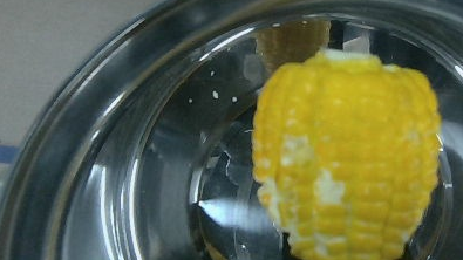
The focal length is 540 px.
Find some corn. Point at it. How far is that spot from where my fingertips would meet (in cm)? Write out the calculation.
Where the fingertips would meet: at (340, 255), depth ≈ 16.0 cm
Corn: at (346, 123), depth ≈ 12.7 cm
Forward = object depth - fingertip depth = 12.7 - 16.0 = -3.3 cm
Right of the fingertips ≈ -0.1 cm
Down from the fingertips ≈ -4.3 cm
Straight-line distance = sqrt(forward^2 + right^2 + down^2) = sqrt((-3.3)^2 + (-0.1)^2 + (-4.3)^2) = 5.4 cm
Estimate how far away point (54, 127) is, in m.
0.17
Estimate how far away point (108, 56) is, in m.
0.17
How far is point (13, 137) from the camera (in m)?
0.30
